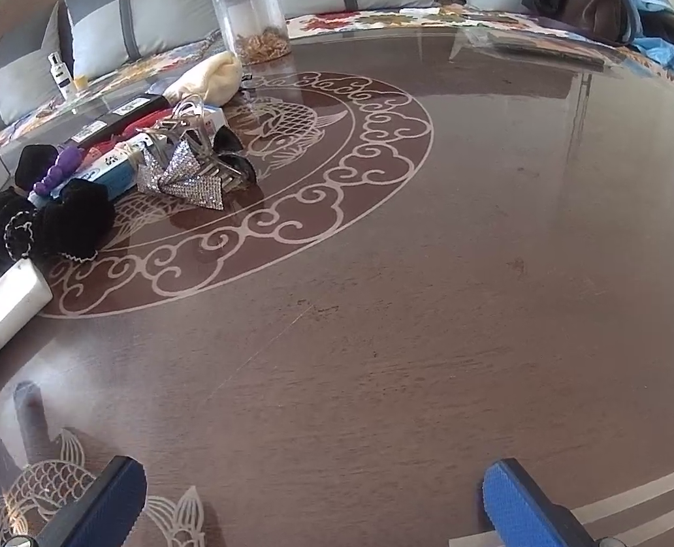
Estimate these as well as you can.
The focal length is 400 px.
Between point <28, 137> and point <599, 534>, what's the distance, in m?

About 0.832 metres

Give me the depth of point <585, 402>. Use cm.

About 12.1 centimetres

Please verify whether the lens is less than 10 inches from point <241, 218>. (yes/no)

Yes

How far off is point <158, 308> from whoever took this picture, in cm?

About 17.6 centimetres

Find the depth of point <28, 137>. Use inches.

About 20.8 inches

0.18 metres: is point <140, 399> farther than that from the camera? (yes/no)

No

